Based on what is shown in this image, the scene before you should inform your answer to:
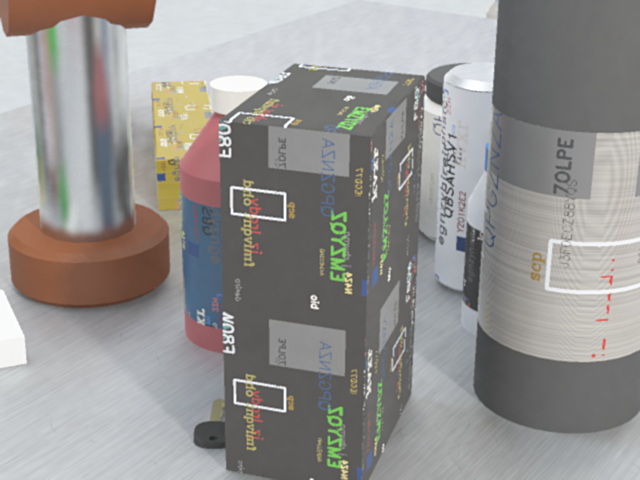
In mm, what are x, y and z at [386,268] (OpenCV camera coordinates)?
(30, 13, 563)

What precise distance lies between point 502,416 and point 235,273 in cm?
17.3

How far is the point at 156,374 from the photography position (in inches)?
26.56

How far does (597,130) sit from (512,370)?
131mm

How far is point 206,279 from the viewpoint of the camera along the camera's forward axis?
0.68m

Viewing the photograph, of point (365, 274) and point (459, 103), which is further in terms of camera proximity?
point (459, 103)

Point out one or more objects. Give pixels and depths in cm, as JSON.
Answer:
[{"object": "box", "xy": [319, 269], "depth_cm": 53.5}]

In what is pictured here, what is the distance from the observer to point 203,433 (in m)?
0.61

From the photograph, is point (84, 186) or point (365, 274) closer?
point (365, 274)

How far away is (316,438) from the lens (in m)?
0.57

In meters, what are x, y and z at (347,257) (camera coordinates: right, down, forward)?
(0.012, 0.007, 0.529)

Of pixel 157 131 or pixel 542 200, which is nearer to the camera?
pixel 542 200

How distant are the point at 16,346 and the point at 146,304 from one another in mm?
99

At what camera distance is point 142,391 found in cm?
65.8

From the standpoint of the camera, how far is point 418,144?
595 mm

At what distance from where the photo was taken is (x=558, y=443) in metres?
0.61

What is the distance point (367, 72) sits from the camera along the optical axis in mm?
594

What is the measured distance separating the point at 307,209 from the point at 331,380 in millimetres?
80
